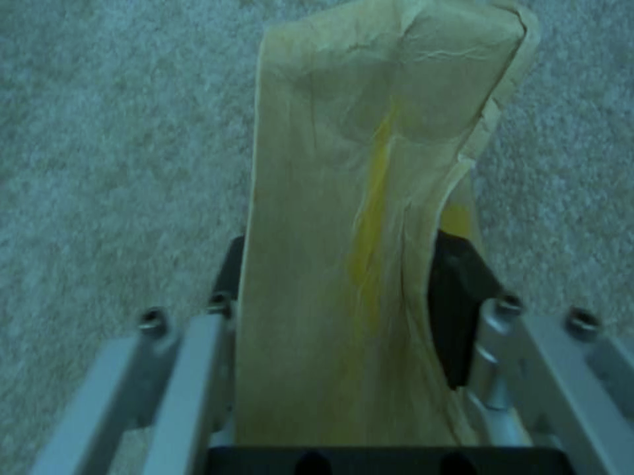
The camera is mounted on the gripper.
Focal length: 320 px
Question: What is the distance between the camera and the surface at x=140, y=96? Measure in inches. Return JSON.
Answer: {"value_in": 7.6}

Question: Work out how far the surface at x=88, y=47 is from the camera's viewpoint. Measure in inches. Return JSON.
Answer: {"value_in": 8.2}

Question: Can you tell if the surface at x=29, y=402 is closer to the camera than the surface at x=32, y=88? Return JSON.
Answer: {"value": true}

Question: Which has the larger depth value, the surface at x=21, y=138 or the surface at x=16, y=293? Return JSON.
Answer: {"value": "surface at x=21, y=138"}

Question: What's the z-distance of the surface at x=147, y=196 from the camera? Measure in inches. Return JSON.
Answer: {"value_in": 6.7}

